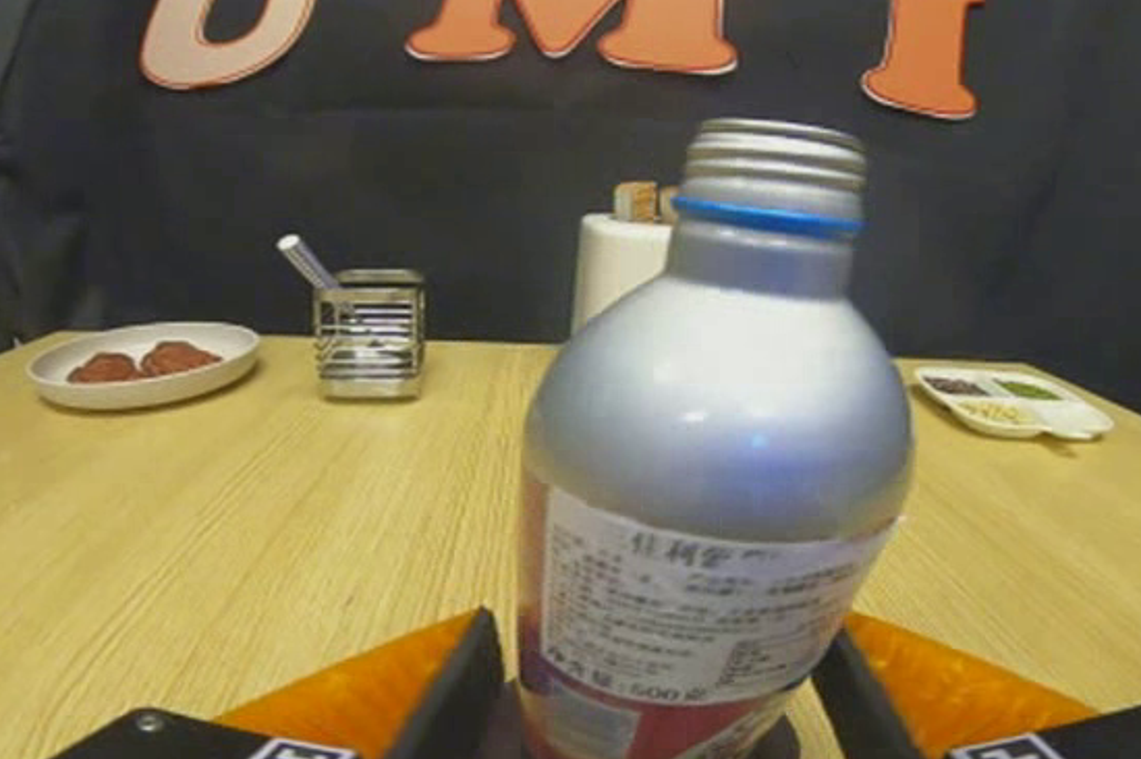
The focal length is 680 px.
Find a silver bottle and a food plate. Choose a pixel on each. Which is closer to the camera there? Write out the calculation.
Silver bottle: at (716, 411), depth ≈ 9.1 cm
Food plate: at (218, 339), depth ≈ 53.0 cm
Comparison: 9.1 < 53.0
Closer to the camera: silver bottle
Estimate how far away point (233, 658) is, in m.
0.18
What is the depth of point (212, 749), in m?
0.07
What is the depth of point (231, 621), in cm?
20.4
